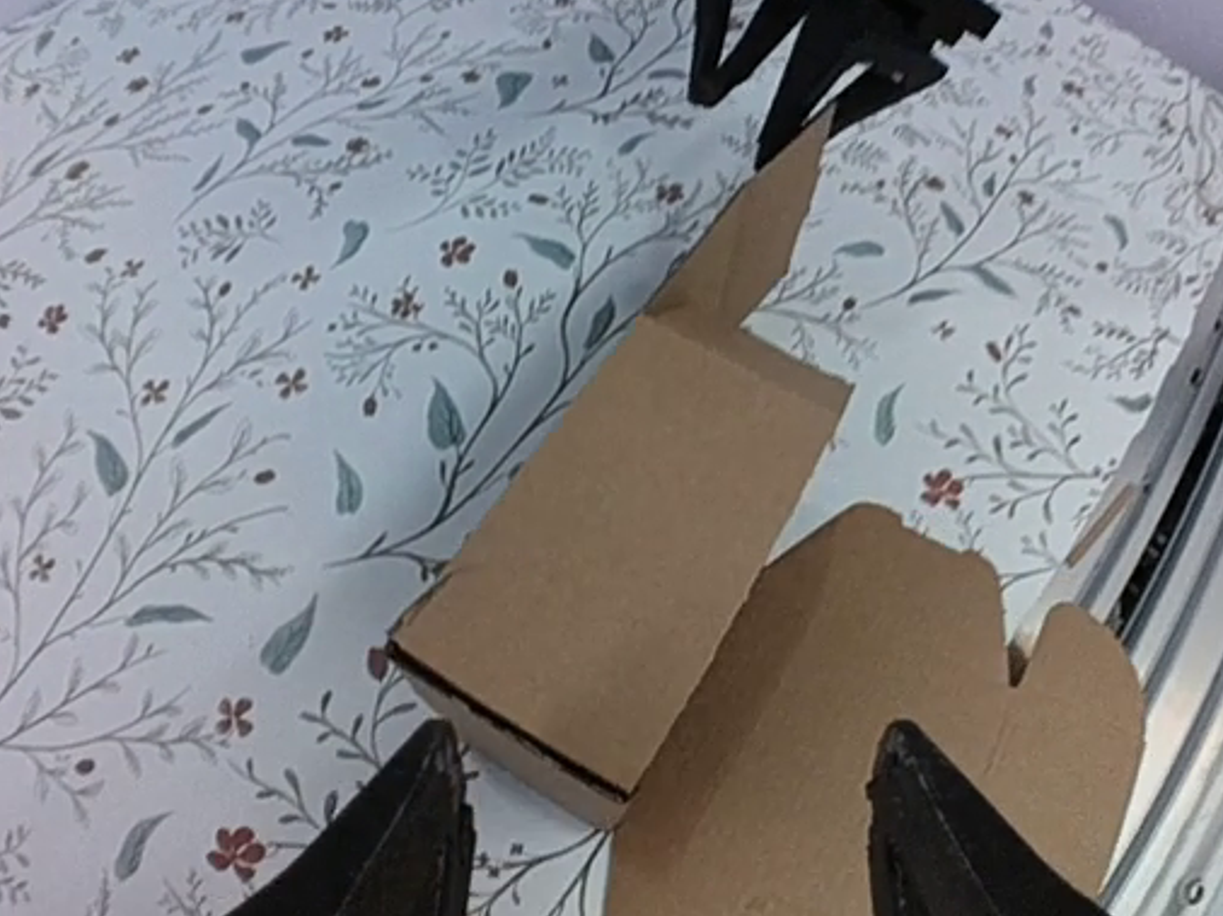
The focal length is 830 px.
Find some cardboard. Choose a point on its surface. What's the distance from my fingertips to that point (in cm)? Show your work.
Where the fingertips would meet: at (670, 768), depth ≈ 9.3 cm
Cardboard: at (569, 632), depth ≈ 16.8 cm
Ahead = object depth - fingertip depth = 16.8 - 9.3 = 7.5 cm
Right of the fingertips ≈ -2.1 cm
Down from the fingertips ≈ 0.9 cm
Distance = √(ahead² + right² + down²) = √(7.5² + (-2.1)² + 0.9²) = 7.8 cm
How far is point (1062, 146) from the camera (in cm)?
45.5
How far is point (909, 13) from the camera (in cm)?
24.9
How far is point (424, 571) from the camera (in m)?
0.27
